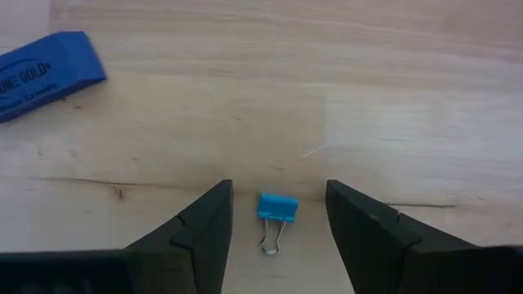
Prompt: After mirroring the image top-to-bottom, is the blue eraser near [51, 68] on the left or right side?
Response: Left.

Prompt: Tapping the blue eraser on its right edge sends it which way, toward the centre or away from the centre of the image?
Response: Away from the centre.

